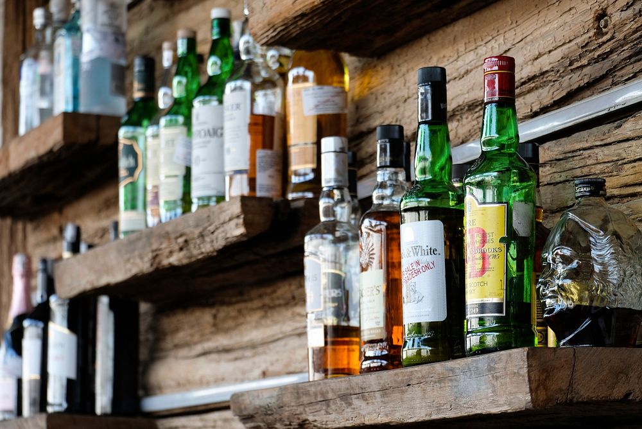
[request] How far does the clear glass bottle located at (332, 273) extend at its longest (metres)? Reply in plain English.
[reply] Lengthwise, the clear glass bottle located at (332, 273) comes in at around 0.274 metres.
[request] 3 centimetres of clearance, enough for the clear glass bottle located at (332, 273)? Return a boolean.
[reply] False
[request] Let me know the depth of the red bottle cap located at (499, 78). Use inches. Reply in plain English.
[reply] The estimated depth of the red bottle cap located at (499, 78) from the camera is 61.6 inches.
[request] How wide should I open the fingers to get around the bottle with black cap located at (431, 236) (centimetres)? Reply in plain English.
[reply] The real width of the bottle with black cap located at (431, 236) is roughly 6.3 centimetres.
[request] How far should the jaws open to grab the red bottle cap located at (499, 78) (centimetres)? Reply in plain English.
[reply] To grasp the red bottle cap located at (499, 78), the gripper must open about 3.1 centimetres.
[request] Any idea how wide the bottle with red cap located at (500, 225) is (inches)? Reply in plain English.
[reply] A grasp on the bottle with red cap located at (500, 225) requires a jaw opening of about 2.6 inches.
